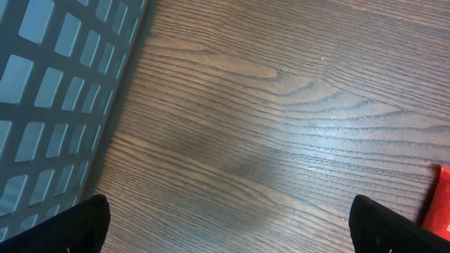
Centering the tool tip on the grey basket seen at (x=72, y=42) calls for a sideways translation of 9.9cm left.
The gripper is lined up with the crinkled orange plastic packet seen at (x=436, y=221) once it moves 19.5cm right and 9.8cm down.
In the gripper's forward direction, the gap from the tips to the grey basket seen at (x=72, y=42) measures 8.5cm.
The z-distance from the camera to the crinkled orange plastic packet seen at (x=436, y=221) is 20.8cm.
